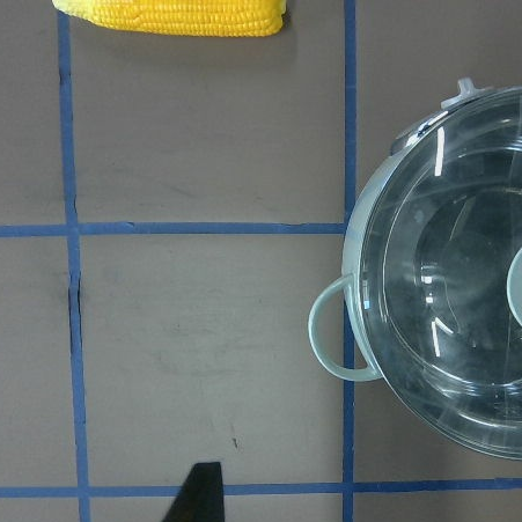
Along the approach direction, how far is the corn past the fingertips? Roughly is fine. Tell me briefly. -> Estimated 278mm.
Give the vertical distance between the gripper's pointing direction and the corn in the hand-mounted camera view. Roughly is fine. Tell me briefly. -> A correction of 232mm up.
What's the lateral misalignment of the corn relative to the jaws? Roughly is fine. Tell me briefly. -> 119mm to the left or so.
